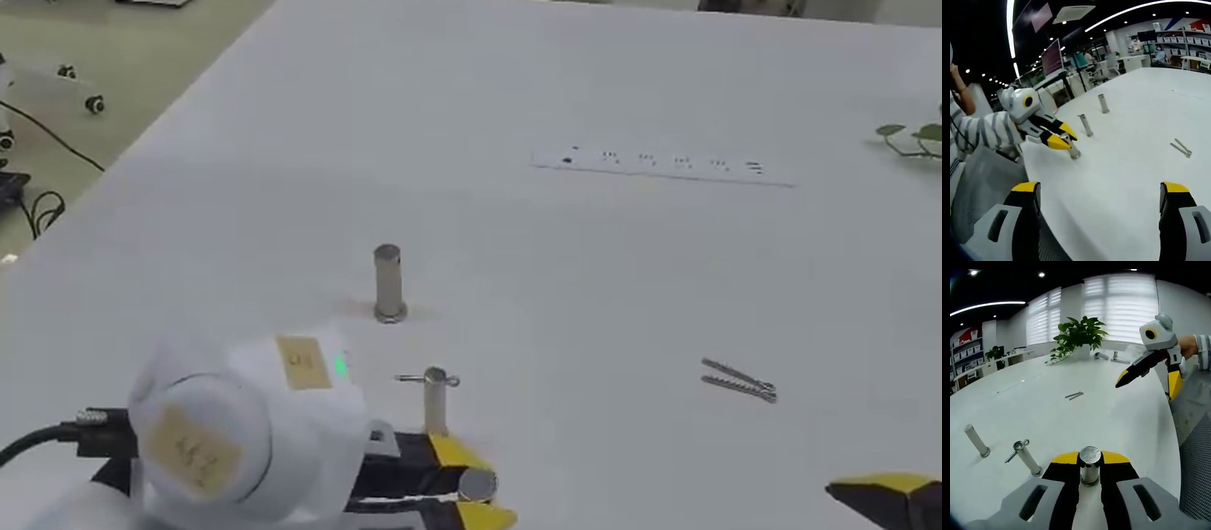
depth from camera for the spot at pixel (x=1104, y=112)
Report lengths in cm. Roughly is fine. Roughly 38cm
what depth is the spot at pixel (x=1082, y=227) at
Report lengths in cm. Roughly is fine. Roughly 13cm
what depth is the loose cotter pins at (x=1184, y=150) at
Report lengths in cm. Roughly is fine. Roughly 15cm
how much deeper in the frame is the spot at pixel (x=1093, y=48) than the spot at pixel (x=1126, y=170)
Report lengths in cm. Roughly is fine. Roughly 467cm
Let me check the distance from the loose cotter pins at (x=1184, y=150) to the spot at pixel (x=1023, y=138). Report lengths in cm. Roughly is fine. Roughly 38cm
